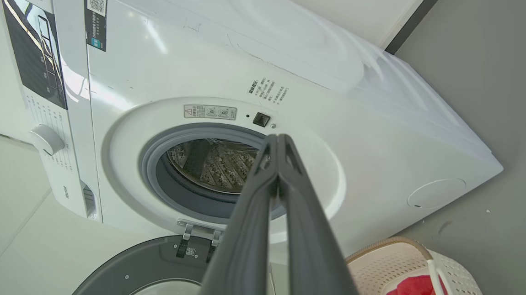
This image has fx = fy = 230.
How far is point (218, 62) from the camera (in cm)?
27.7
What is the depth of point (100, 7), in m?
0.241
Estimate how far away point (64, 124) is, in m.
0.362
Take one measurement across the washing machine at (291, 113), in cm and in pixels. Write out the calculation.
True span ≈ 87.2 cm
Edges: (29, 113), (456, 113)
Apparent span = 456 − 29 = 427 px
